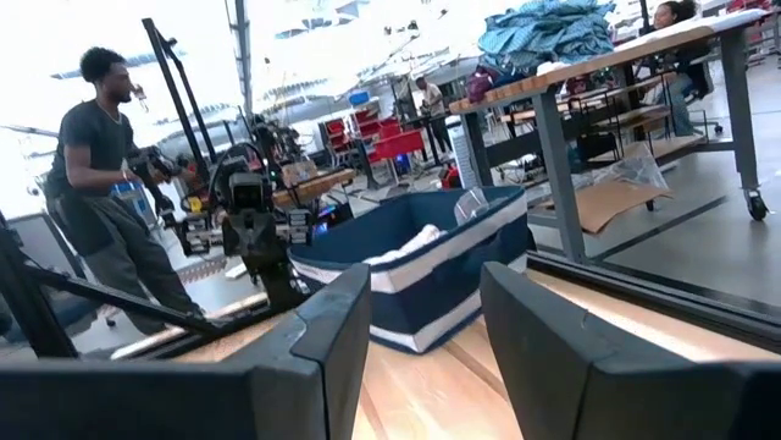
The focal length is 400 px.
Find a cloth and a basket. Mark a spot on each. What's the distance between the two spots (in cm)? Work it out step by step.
Cloth: at (554, 29), depth ≈ 173.3 cm
Basket: at (424, 285), depth ≈ 46.1 cm
Offset in the image plane ≈ 113.4 cm
Depth offset = 173.3 − 46.1 = 127.2 cm
Distance = √(offset in the image plane² + depth offset²) = √(113.4² + 127.2²) = 170.4 cm
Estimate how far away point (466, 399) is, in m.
0.39
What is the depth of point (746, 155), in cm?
213.3
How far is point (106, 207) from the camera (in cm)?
249.6
